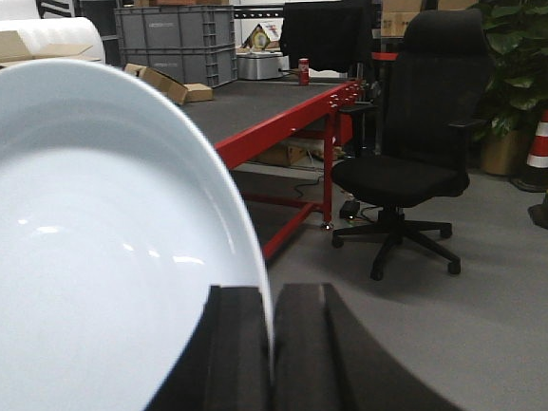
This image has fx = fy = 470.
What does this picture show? It shows a workshop-like room with a red-framed workbench and a black office chair, partly blocked by a glossy white rounded object close to the camera.
I'm checking: the red can at [305, 71] further than 100 centimeters from the camera? yep
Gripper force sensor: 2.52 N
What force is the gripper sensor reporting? 2.52 N
The plate at [88, 262] and the red can at [305, 71]: distance? Tell me briefly. Estimated: 244.7 centimeters.
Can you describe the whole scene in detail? A smooth, glossy white object with a curved edge fills the left side of the view, with dark gripper fingers at the bottom. Behind it is a workbench with a red frame and a dark top, holding grey crates, cardboard boxes and a red can. A black office chair on wheels stands on the grey floor, with a leafy plant and part of an orange-and-white striped cone at the right.
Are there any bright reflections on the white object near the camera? Yes, a few small bright highlights show on its glossy surface.
